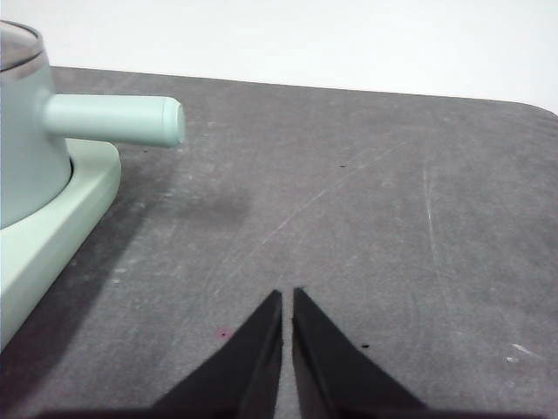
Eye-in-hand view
What is the distance between the camera and the surface at 542,170?
[1] 47.9 cm [2] 96.5 cm
[1]
Let me know whether the surface at 496,233 is farther from the camera than 90 cm.
[1] No [2] Yes
[1]
What distance separates the surface at 181,77 from the camera?
[1] 46.7 cm [2] 67.4 cm
[2]
